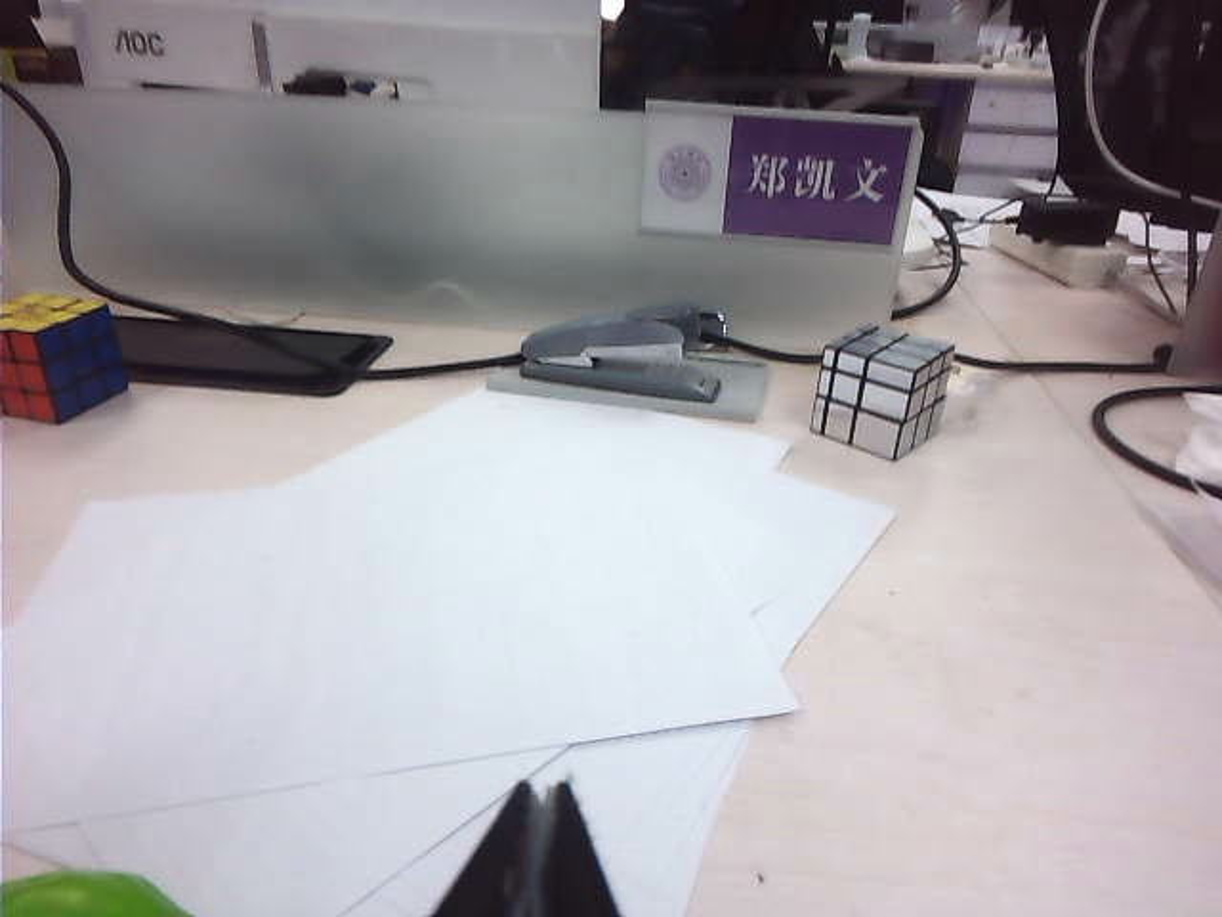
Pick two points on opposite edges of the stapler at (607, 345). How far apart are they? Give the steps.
Physical size ≈ 11.1 cm
Edge pixels: (526, 339), (688, 352)
Size in pixels = √((688 − 526)² + (352 − 339)²) = 163 px
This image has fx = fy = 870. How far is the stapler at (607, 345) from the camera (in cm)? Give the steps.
Distance from the camera = focal length × physical size / size in pixels = 870 × 11.1 / 163 = 59.2 cm
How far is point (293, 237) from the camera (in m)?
0.681
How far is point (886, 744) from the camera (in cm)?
31.4
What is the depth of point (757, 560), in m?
0.413
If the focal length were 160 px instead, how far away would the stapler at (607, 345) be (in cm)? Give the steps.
Distance from the camera = focal length × physical size / size in pixels = 160 × 11.1 / 163 = 10.9 cm
